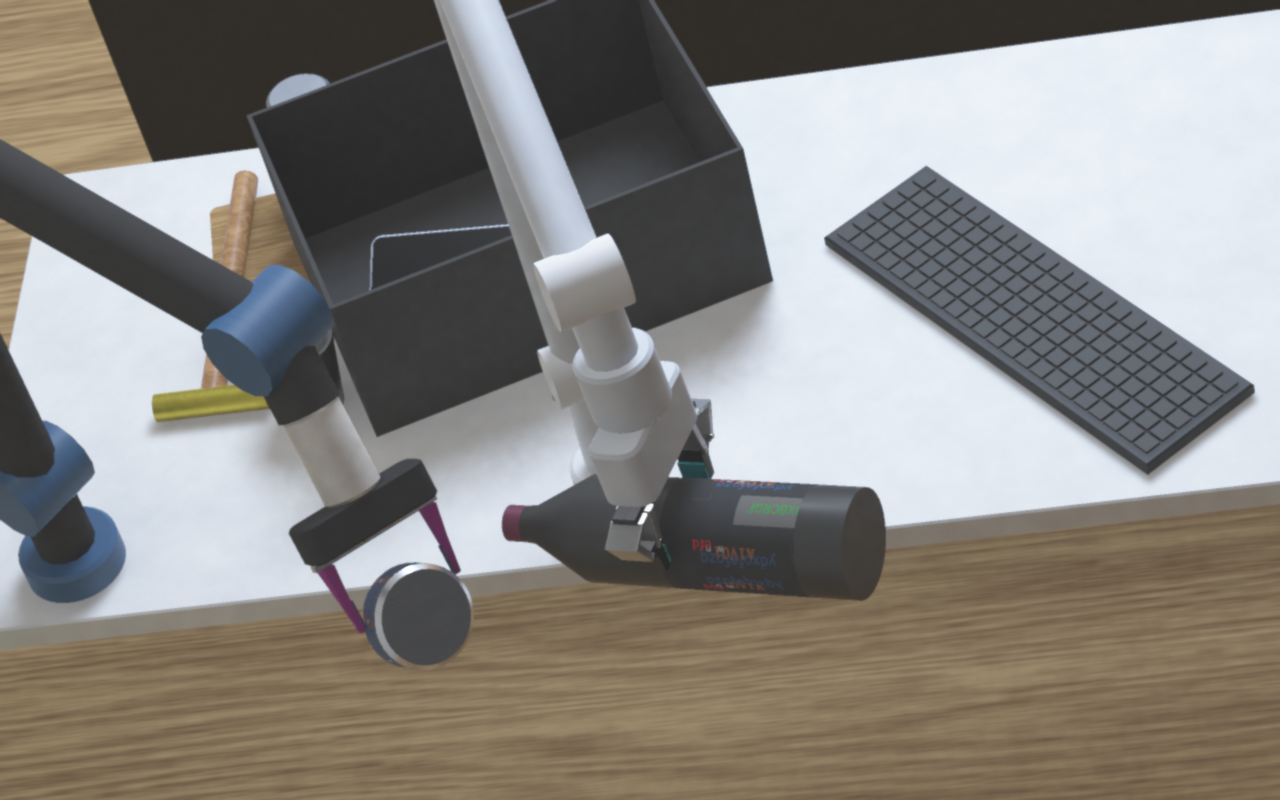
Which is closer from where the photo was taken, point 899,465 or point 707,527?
point 707,527

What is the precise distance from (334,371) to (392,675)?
2.899 feet

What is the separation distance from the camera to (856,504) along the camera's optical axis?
99.58 inches

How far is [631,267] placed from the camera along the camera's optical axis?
3039 millimetres

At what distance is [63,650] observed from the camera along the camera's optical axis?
4008 mm

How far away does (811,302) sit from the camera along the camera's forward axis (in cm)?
308.3

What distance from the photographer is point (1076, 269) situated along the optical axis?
3027 millimetres

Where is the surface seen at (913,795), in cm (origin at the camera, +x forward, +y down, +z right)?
(361.9, 43.3, 29.9)

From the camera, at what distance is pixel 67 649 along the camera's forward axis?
4.008 meters

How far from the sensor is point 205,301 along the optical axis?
8.422 feet

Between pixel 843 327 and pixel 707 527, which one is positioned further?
pixel 843 327

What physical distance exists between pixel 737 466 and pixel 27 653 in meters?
1.368

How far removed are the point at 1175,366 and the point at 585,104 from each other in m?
0.692

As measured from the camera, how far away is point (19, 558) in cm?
300.3

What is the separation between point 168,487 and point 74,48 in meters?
1.887

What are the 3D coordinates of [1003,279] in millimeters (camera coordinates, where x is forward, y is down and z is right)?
(3032, -110, 333)

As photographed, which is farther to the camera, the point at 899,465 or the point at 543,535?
the point at 899,465

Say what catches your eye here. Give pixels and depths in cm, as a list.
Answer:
- bottle (723,537): 255.1 cm
- can (418,615): 262.5 cm
